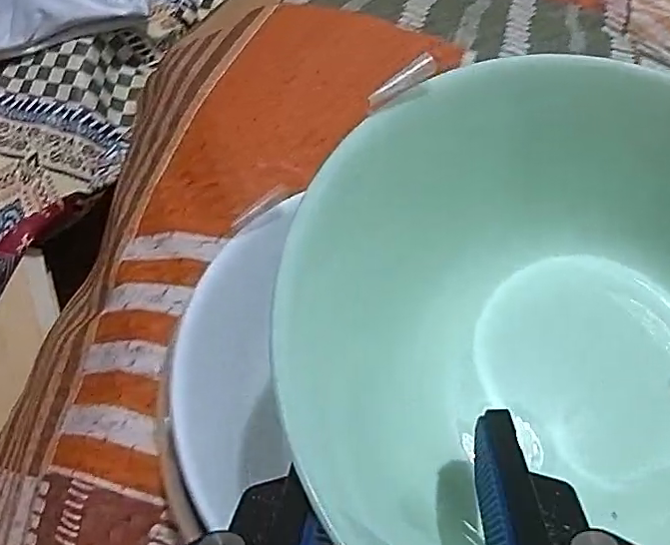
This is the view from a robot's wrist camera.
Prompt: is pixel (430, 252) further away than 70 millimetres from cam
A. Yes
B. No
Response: A

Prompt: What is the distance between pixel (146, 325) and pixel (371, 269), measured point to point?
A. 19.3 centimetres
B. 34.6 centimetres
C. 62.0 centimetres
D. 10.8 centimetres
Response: D

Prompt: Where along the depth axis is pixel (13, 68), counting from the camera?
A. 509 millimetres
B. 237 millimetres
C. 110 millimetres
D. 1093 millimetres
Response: A

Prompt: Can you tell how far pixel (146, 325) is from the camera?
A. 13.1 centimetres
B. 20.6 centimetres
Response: B

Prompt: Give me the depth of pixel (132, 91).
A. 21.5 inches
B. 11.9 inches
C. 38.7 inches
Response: A

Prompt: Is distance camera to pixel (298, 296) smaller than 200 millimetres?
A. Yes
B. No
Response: A

